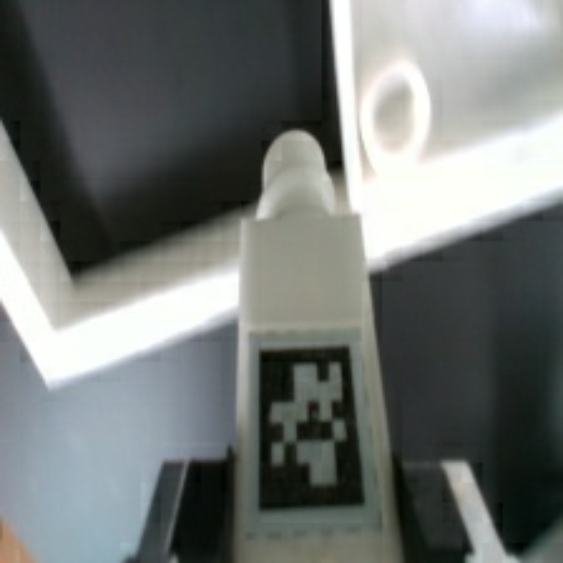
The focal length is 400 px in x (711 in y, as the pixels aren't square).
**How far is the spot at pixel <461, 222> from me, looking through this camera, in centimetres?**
Roughly 22cm from the viewpoint.

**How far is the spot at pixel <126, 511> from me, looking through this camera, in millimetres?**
Estimated at 368mm.

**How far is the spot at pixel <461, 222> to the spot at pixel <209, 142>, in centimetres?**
About 14cm apart.

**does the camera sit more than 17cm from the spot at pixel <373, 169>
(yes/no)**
yes

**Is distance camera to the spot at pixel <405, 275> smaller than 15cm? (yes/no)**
no

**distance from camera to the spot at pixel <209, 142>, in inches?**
About 9in.

